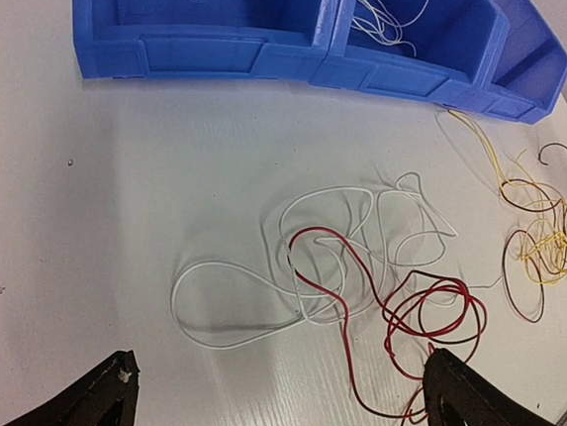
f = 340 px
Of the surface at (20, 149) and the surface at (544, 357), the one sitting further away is the surface at (544, 357).
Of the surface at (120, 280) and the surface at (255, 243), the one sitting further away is the surface at (255, 243).
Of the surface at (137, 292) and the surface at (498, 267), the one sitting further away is the surface at (498, 267).
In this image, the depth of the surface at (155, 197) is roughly 19.0 cm.
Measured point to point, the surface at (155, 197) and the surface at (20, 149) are 10.1 cm apart.
